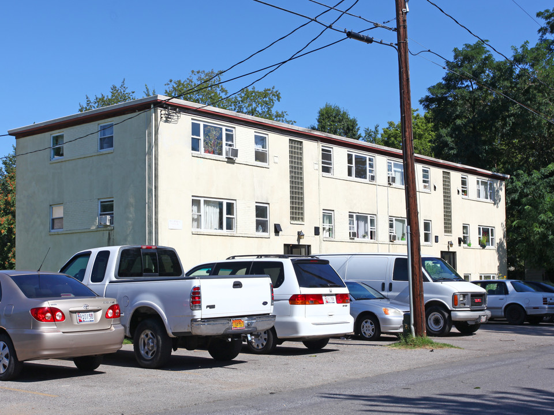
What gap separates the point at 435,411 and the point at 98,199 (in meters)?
20.0

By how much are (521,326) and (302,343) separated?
9466 mm

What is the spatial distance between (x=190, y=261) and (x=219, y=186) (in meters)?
3.19

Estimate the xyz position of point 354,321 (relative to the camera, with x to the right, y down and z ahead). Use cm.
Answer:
(175, 259, 1559)

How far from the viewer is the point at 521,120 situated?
41.3 m

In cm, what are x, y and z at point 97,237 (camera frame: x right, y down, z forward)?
(-672, 113, 2540)

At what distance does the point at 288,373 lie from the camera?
35.6ft

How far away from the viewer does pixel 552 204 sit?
1483 inches

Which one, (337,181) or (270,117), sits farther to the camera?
(270,117)

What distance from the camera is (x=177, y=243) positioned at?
24.1 meters

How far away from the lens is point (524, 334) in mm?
18723

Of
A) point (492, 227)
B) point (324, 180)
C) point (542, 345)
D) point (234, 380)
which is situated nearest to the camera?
point (234, 380)

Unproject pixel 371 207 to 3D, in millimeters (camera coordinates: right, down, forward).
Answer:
(4549, -14, 33126)

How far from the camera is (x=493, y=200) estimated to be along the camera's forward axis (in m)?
42.3

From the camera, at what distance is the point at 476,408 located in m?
7.56

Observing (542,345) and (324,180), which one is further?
(324,180)

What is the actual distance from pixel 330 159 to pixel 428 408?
950 inches

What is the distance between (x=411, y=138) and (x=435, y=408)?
9.66 meters

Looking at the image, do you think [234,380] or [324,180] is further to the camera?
[324,180]

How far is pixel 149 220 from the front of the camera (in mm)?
23505

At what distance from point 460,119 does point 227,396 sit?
39535mm

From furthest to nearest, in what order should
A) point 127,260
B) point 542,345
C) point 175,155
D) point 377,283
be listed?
1. point 175,155
2. point 377,283
3. point 542,345
4. point 127,260

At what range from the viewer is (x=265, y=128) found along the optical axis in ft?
92.1
